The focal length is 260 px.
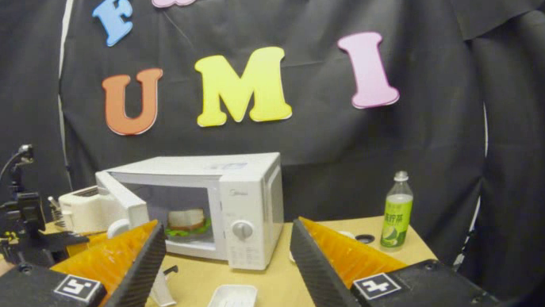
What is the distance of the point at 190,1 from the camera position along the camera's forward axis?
0.850 metres

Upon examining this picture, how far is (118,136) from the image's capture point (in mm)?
955

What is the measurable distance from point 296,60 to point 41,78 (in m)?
1.208

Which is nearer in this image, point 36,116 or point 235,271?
point 235,271

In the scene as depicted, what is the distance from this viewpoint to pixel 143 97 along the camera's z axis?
91.9 centimetres

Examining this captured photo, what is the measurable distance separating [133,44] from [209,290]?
109.6 centimetres

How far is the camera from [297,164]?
34.38 inches

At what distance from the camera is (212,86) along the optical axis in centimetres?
89.7

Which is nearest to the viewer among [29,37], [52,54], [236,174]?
[236,174]

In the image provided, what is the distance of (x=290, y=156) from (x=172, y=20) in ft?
2.631

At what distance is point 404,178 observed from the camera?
0.496 m

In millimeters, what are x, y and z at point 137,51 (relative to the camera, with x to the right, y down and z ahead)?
(-571, -500, 899)

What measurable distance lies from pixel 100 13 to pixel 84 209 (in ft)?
3.725

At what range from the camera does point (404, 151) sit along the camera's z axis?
79.3cm

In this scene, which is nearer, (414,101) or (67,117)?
(414,101)

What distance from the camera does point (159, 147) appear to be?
94.1cm

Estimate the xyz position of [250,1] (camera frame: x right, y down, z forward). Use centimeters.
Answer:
(-5.8, -67.3, 83.6)

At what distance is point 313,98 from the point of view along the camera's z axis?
84.0 centimetres

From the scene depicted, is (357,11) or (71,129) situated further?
(71,129)

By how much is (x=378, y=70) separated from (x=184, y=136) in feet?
2.506

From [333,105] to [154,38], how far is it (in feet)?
2.607

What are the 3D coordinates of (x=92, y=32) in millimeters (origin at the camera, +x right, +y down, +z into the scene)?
(-901, -699, 914)

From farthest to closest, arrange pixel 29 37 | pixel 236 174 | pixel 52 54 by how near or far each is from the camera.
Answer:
pixel 52 54
pixel 29 37
pixel 236 174
